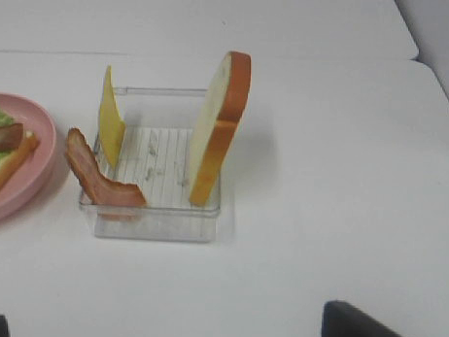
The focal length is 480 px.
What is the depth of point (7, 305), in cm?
43.8
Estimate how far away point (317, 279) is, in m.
0.44
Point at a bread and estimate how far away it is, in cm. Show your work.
Location: (228, 89)
Endpoints: (190, 201), (241, 53)
Size in pixels = sqrt((241 - 190)**2 + (201 - 53)**2) = 157 px
Real size ~ 14.8 cm
Depth = focal length * real size / size in pixels = 480 * 14.8 / 157 = 45.2 cm
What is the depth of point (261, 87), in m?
0.64
